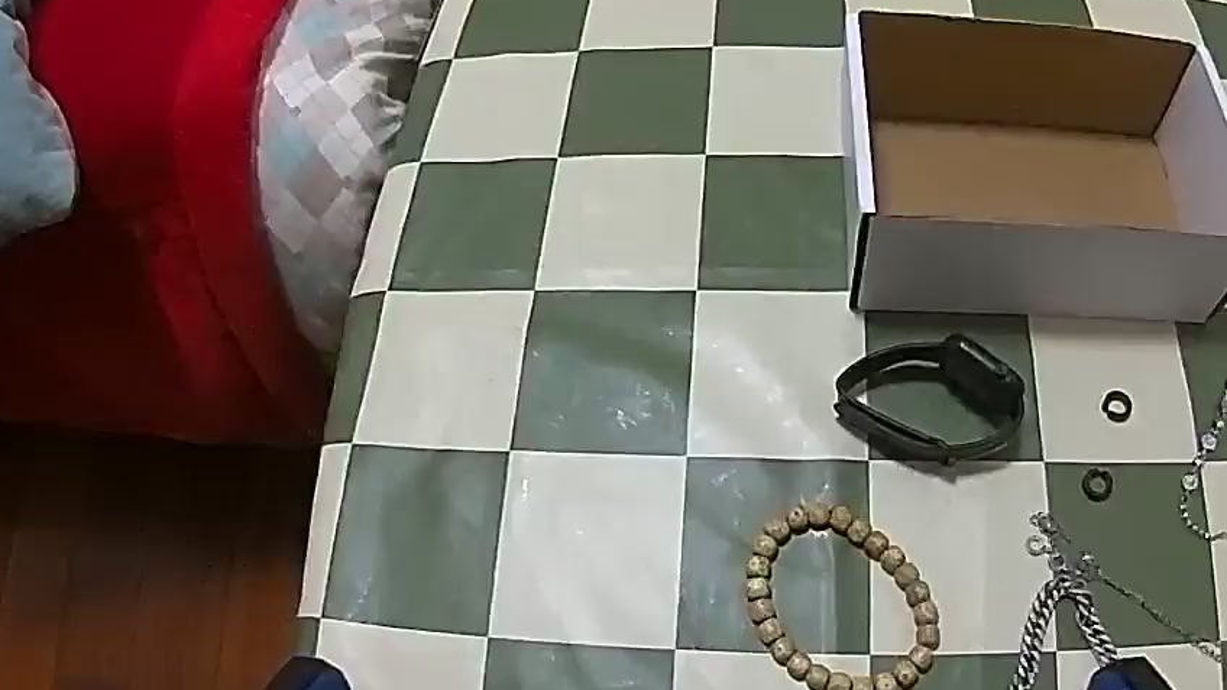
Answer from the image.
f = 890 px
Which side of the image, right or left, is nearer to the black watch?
right
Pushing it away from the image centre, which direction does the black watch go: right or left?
right
